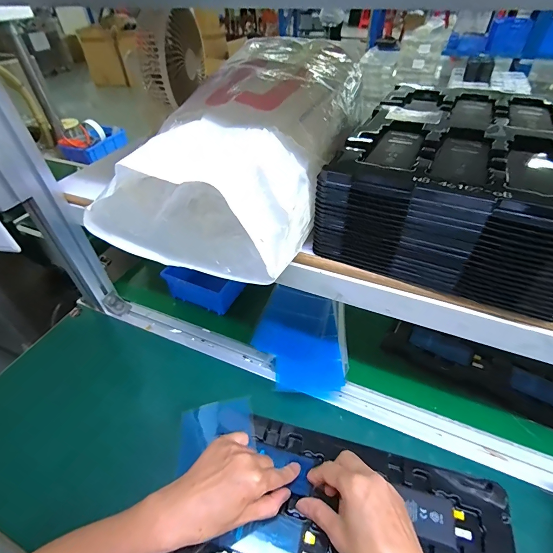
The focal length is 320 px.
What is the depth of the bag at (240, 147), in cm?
39.9
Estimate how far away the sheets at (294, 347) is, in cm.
50.9
